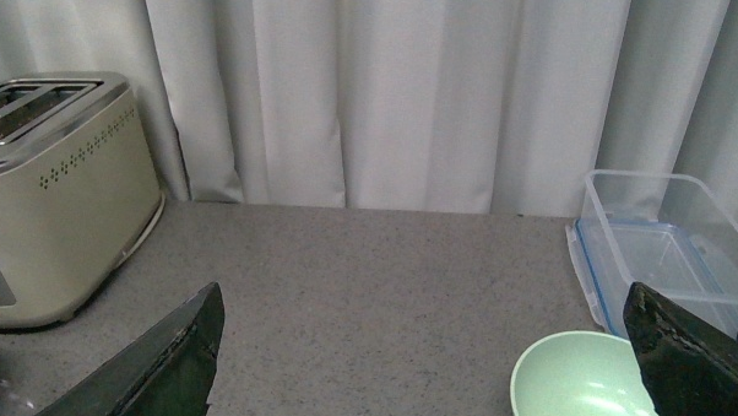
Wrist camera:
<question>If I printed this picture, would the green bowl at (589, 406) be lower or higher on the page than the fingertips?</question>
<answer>lower</answer>
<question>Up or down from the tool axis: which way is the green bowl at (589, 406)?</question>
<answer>down</answer>
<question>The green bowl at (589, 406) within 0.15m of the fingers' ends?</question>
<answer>no</answer>
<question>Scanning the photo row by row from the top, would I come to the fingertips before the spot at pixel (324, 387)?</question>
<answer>yes</answer>
